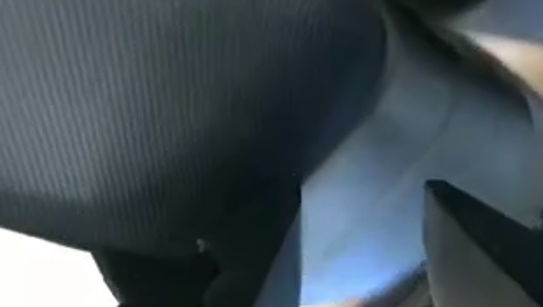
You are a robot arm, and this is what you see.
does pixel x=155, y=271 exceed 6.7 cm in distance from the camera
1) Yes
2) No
1)
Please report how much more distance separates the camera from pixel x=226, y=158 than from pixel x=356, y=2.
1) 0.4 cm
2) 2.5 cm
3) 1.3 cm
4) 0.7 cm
2)
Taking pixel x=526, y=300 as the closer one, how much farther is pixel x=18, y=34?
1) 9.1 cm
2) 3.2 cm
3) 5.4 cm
3)
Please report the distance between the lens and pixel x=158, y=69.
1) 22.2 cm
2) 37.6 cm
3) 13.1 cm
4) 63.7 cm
3)
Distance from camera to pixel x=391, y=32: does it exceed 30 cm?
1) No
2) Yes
1)
